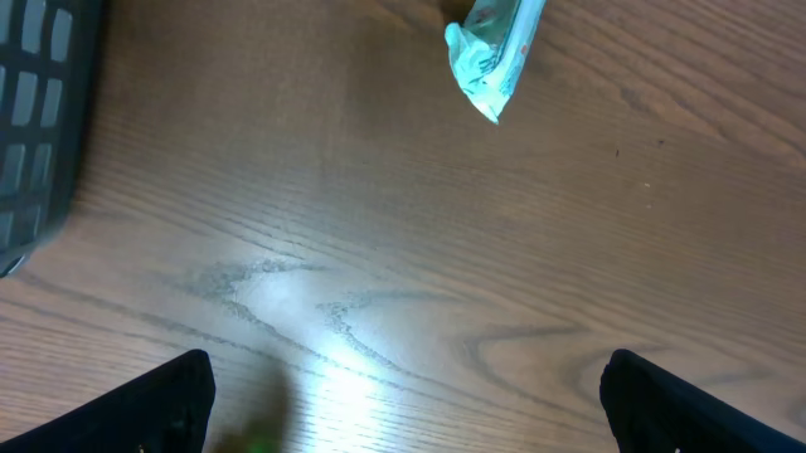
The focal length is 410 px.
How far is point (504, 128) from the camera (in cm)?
30.8
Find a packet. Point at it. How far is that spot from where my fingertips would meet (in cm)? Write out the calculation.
Where the fingertips would meet: pixel (403, 372), depth ≈ 9.5 cm
Packet: pixel (491, 42), depth ≈ 26.7 cm
Ahead = object depth - fingertip depth = 26.7 - 9.5 = 17.2 cm
Right of the fingertips ≈ 5.6 cm
Down from the fingertips ≈ -15.5 cm
Straight-line distance = sqrt(ahead^2 + right^2 + down^2) = sqrt(17.2^2 + 5.6^2 + (-15.5)^2) = 23.8 cm
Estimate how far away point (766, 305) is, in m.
0.364
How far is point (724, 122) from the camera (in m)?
0.328
